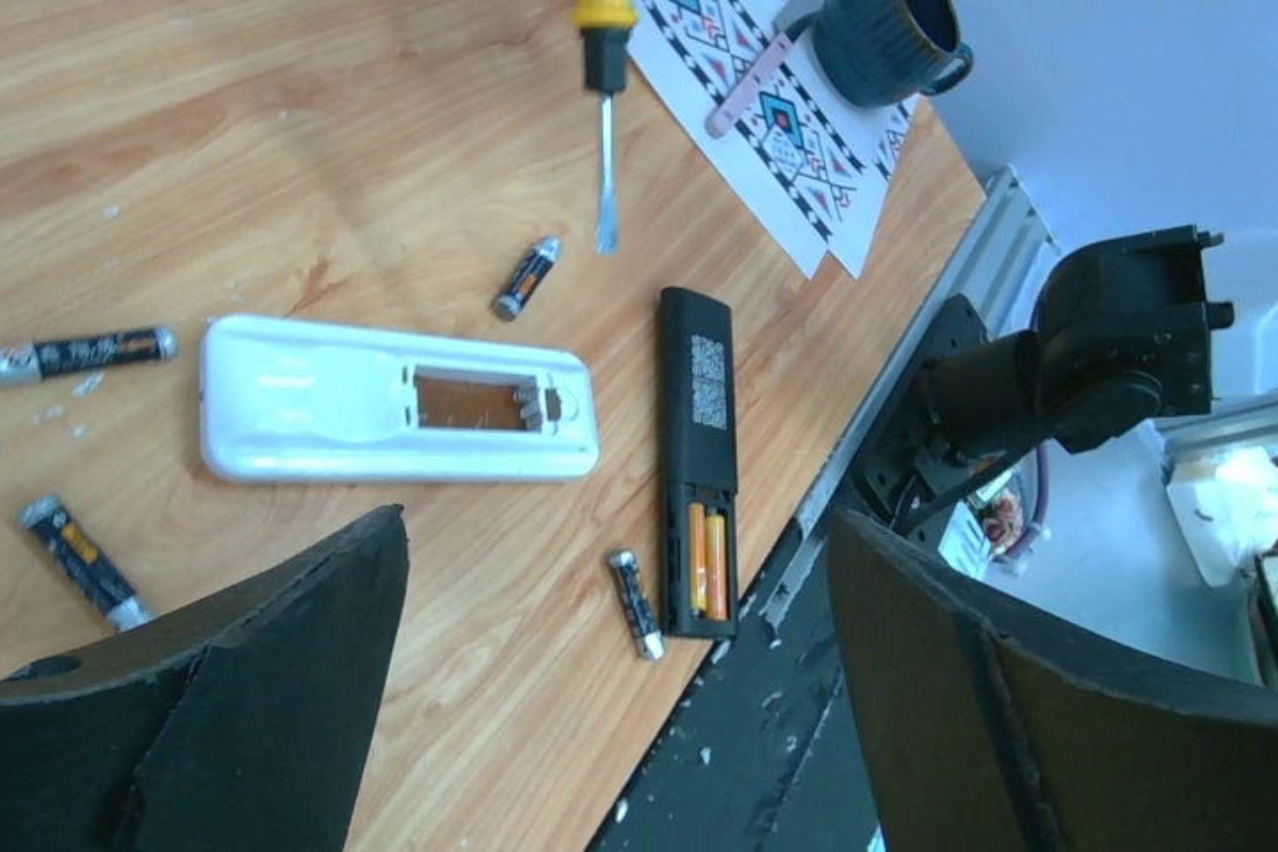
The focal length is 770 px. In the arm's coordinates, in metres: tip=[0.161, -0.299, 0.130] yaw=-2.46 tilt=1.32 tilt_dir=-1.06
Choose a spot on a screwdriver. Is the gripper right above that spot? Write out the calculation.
Screwdriver: at (611, 63)
Where the gripper would land: (396, 603)
Error right in the image ≈ 0.003 m
Error up in the image ≈ 0.129 m
Image right, in the arm's axes = (cos(yaw), sin(yaw)) = (cos(-2.46), sin(-2.46)) = (-0.777, -0.630)
Image up, in the arm's axes = (-sin(yaw), cos(yaw)) = (0.630, -0.777)
Move = error right * image right + error up * image up = 0.003 * (-0.777, -0.630) + 0.129 * (0.630, -0.777) = (0.079, -0.102) m
New position = tip + move = (0.161, -0.299) + (0.079, -0.102) = (0.240, -0.401) m
Distance to move = sqrt(0.079^2 + (-0.102)^2) = 0.129 m
Lined up (within 0.02 m)? 0.129 >= 0.02, so no
